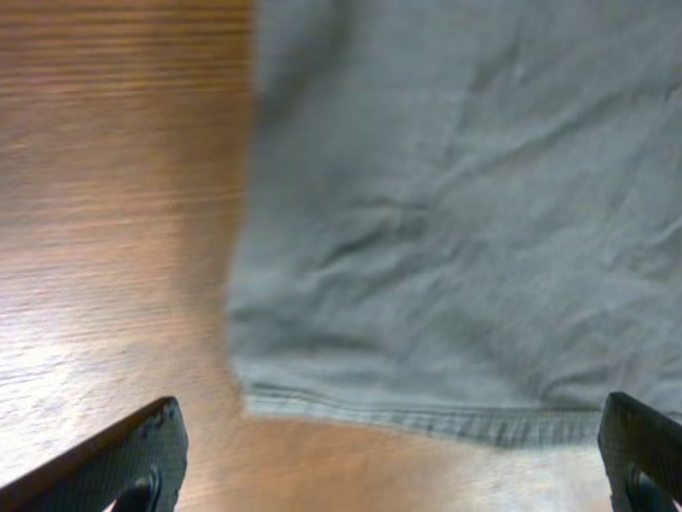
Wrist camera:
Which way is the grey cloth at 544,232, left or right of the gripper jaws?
Going by the photo, right.
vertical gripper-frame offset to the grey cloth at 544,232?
Around 0.013 m up, I think.
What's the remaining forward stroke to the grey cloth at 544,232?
0.069 m forward.
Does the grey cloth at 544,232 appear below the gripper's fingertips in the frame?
No.
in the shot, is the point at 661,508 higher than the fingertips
No.
